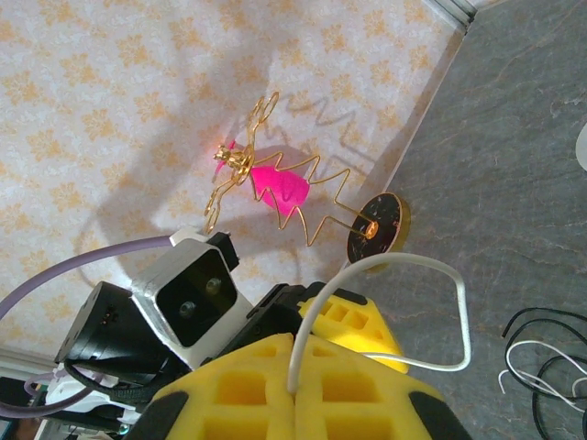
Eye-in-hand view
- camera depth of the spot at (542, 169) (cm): 43.5
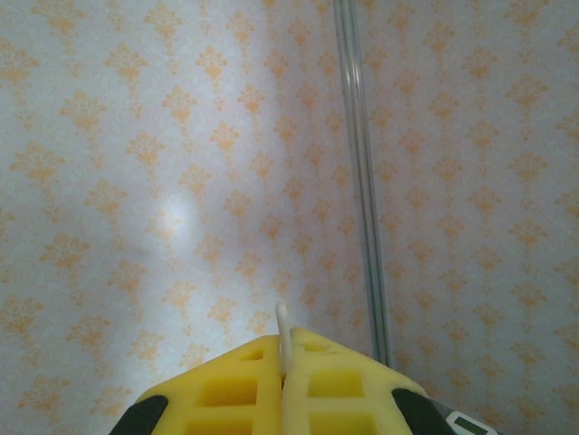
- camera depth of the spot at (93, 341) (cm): 52.2
